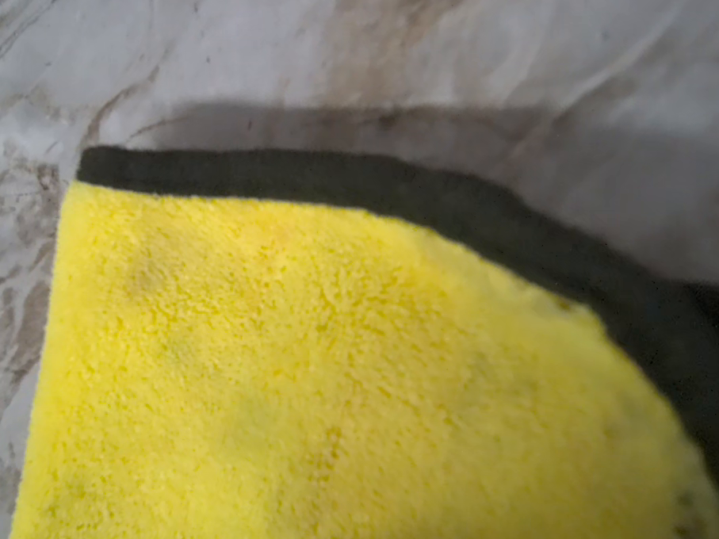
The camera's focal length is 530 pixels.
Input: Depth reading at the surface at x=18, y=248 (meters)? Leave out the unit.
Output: 0.150
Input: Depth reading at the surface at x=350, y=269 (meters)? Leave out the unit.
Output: 0.092
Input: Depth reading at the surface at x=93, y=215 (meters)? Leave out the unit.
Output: 0.110
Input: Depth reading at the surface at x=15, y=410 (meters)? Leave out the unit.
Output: 0.143
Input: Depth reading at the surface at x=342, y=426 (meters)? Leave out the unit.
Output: 0.089
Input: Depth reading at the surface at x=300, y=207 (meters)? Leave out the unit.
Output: 0.096
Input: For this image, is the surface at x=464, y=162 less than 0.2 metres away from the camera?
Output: yep
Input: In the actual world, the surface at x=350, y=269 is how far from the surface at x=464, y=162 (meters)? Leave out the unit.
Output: 0.025
